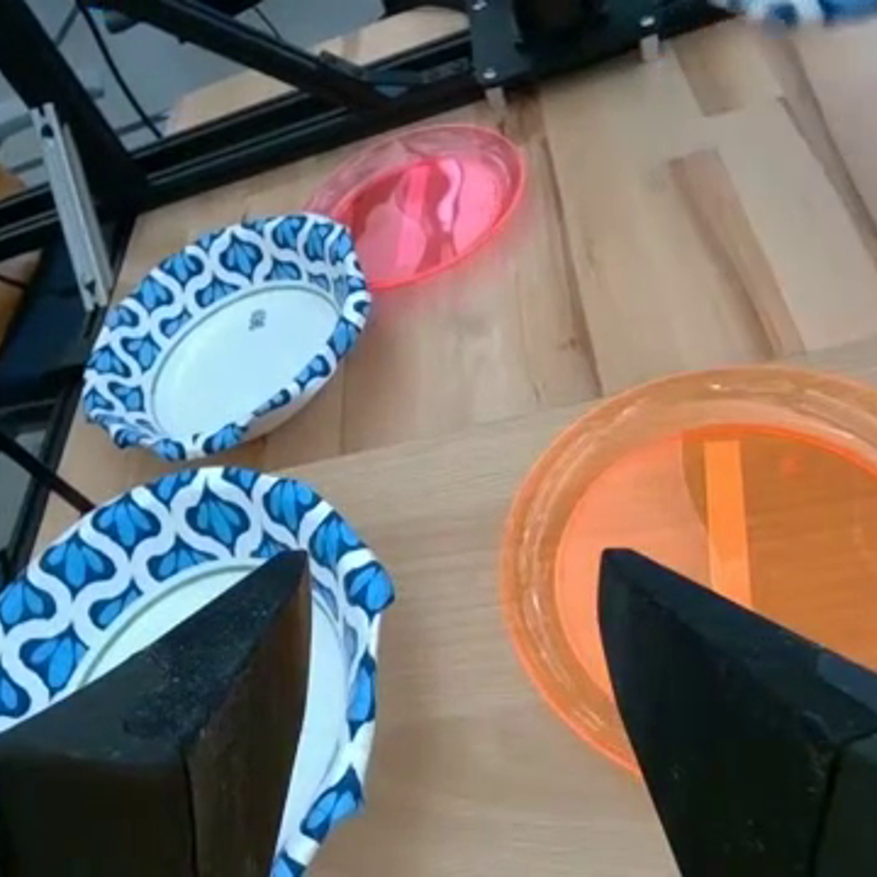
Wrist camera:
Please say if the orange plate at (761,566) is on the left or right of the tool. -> right
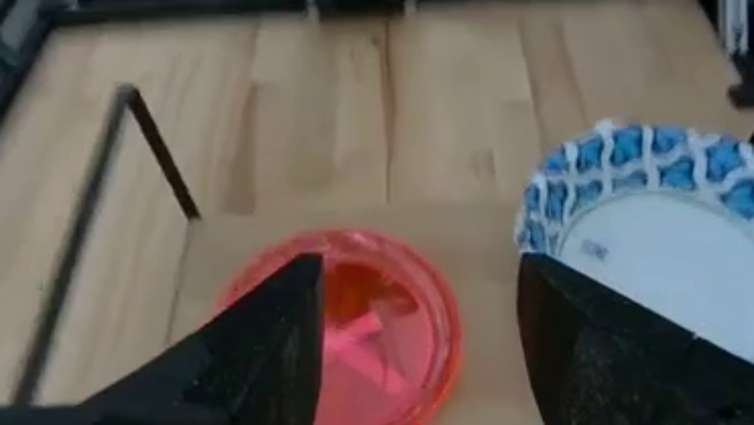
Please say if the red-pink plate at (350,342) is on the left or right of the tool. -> left
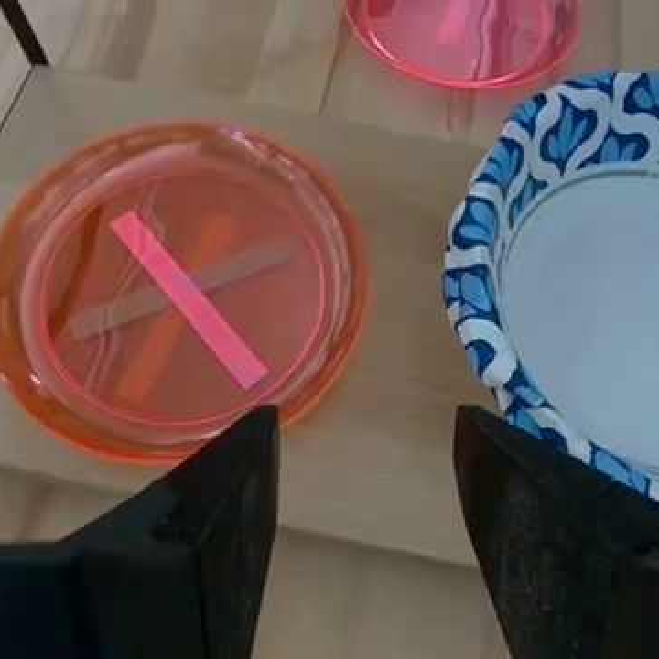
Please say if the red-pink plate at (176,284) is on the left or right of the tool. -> left
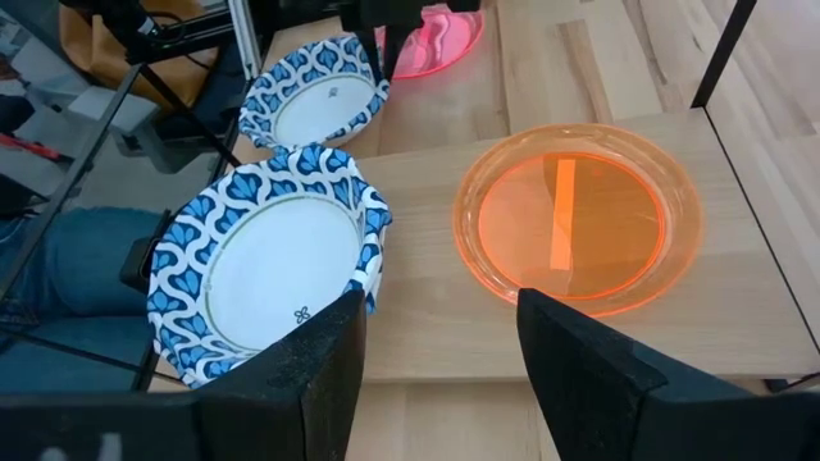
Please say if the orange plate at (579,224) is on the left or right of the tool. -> right
